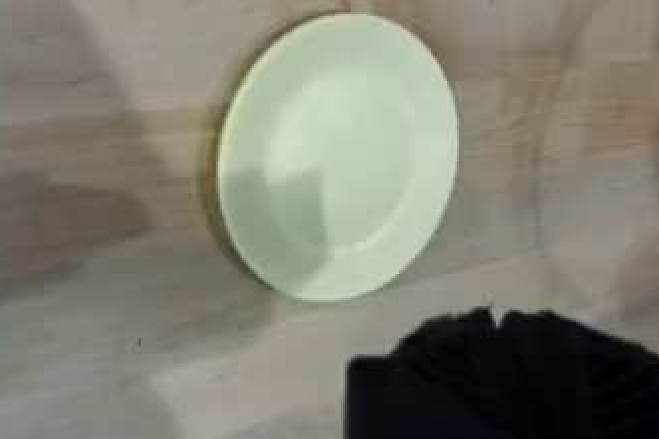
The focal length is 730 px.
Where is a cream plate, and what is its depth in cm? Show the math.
Pixel: (341, 154)
Edges: (336, 13), (336, 301)
Span in the image = 301 - 13 = 288 px
Actual span ≈ 11.6 cm
Depth = focal length * actual span / span in the image = 730 * 11.6 / 288 = 29.4 cm
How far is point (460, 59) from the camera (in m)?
0.322
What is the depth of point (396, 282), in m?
0.339
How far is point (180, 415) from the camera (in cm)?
29.6
